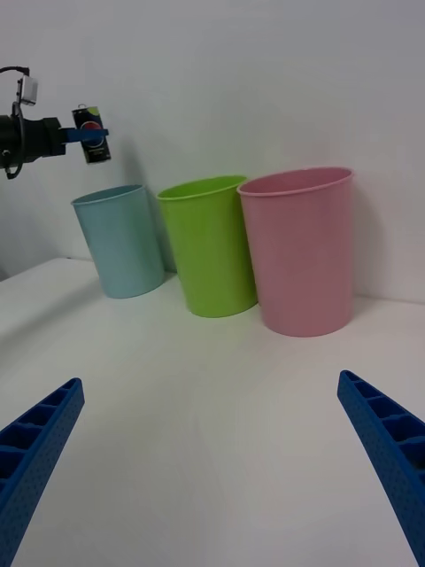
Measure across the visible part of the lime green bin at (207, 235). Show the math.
True size ≈ 25.0 cm
Edge pixels: (200, 179), (220, 316)
Size in the image = √((220 − 200)² + (316 − 179)²) = 138 px
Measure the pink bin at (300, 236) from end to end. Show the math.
True size ≈ 24.9 cm
Edge pixels: (295, 170), (295, 336)
Size in the image = 336 − 170 = 166 px
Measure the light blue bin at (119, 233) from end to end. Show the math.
True size ≈ 25.0 cm
Edge pixels: (107, 190), (136, 295)
Size in the image = √((136 − 107)² + (295 − 190)²) = 109 px
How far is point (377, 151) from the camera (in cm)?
45.3
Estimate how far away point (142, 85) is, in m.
0.636
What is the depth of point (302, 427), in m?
0.362
